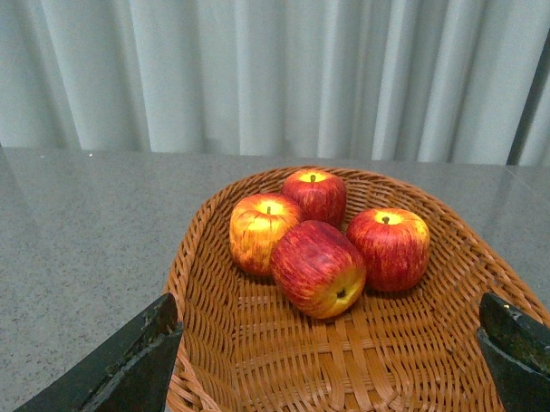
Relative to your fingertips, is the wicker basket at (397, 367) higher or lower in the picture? Lower
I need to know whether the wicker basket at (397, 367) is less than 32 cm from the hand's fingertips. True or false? True
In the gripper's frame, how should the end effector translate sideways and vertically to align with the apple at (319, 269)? 1.2 cm to the right; 8.6 cm down
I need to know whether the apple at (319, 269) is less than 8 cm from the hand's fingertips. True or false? False
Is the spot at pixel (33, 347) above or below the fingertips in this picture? Below
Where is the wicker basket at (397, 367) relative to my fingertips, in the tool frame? 6.6 cm to the right; 14.4 cm down; 9.0 cm forward
